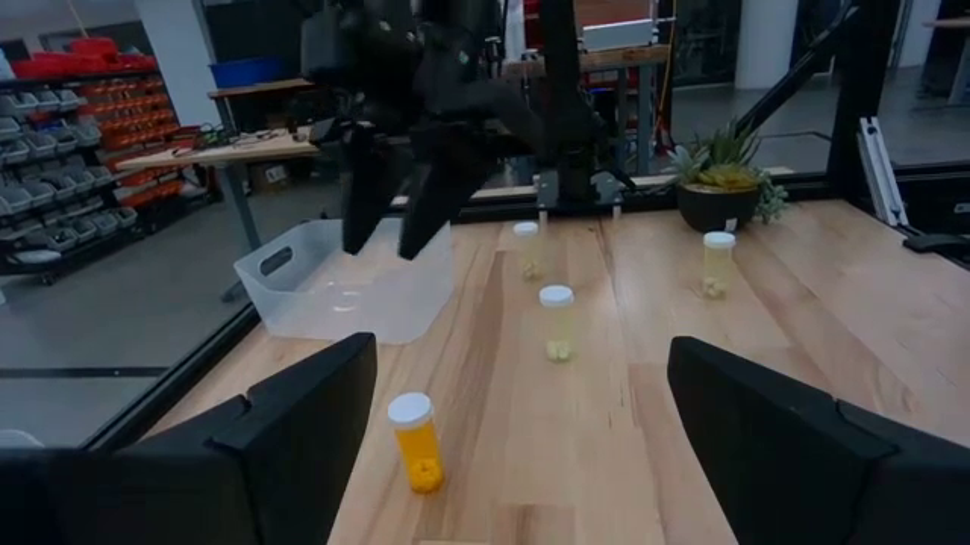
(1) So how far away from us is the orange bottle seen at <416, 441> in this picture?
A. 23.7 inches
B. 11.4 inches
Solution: B
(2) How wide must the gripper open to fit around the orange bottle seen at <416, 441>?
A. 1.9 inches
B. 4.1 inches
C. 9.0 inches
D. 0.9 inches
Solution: D
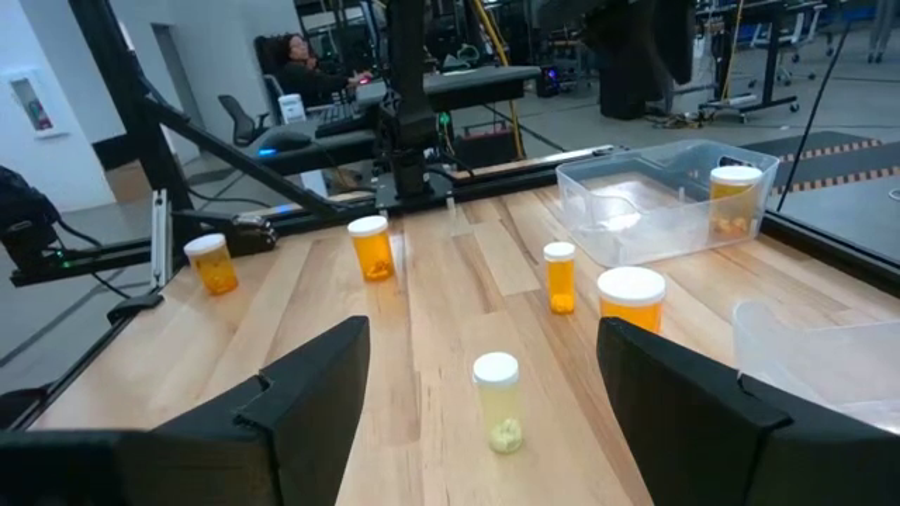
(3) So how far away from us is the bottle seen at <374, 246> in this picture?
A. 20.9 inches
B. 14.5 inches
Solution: A
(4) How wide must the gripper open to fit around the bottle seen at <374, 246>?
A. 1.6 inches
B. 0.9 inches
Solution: A
